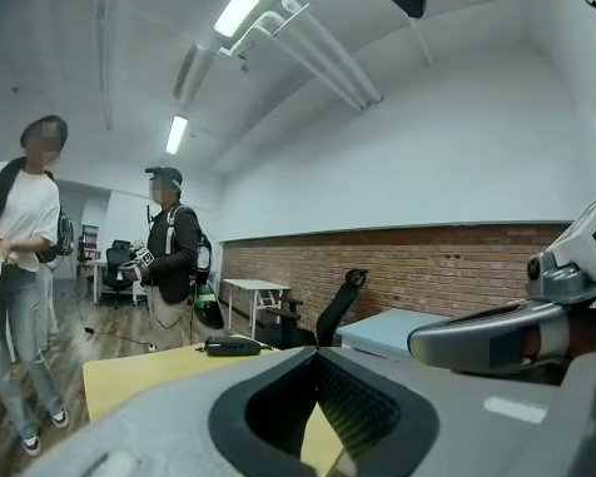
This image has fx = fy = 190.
Distance from pixel 313,89 to pixel 348,253 in meters?
Answer:
2.07 m
How much distance separates the camera from pixel 189,283 in meters?
Answer:
1.11 m
Range to pixel 382,189 in meters?
Answer:
1.53 m
Compare pixel 228,150 with pixel 348,253: which one is closer to the camera?
Answer:
pixel 348,253
